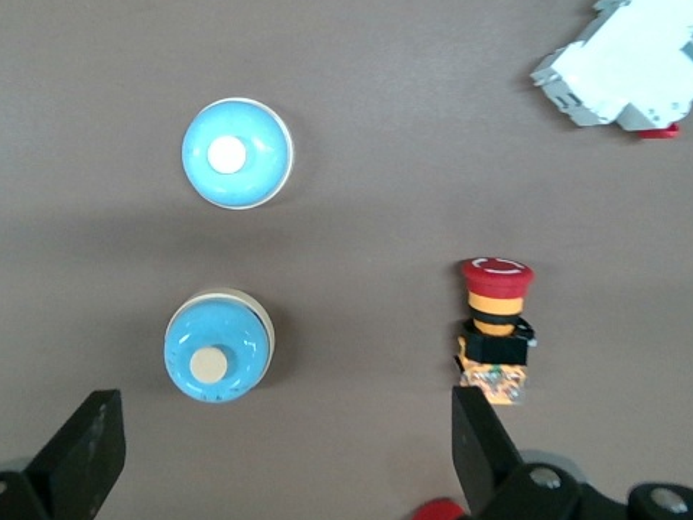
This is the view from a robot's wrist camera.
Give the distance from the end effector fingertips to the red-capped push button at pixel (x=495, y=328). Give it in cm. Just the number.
17.8
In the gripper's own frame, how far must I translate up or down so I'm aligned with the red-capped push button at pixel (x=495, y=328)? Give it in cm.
down by 3.0
